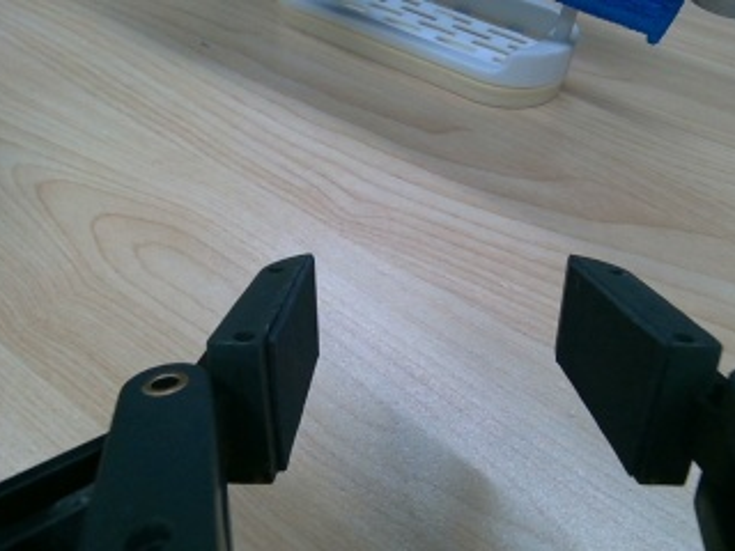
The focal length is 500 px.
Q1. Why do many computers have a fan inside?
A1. The fan moves air over the hot parts to keep them from overheating.

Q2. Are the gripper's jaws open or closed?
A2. They are open.

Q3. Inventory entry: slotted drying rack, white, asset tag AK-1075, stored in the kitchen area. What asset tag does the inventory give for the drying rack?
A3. The asset tag is AK-1075.

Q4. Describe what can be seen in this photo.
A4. A black two-fingered gripper reaches over a light wood-grain surface. At the top of the photo is part of a white slotted rack with a beige base, and a blue object is partly visible near the top right corner.

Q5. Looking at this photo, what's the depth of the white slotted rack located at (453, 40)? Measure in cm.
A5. 23.4 cm

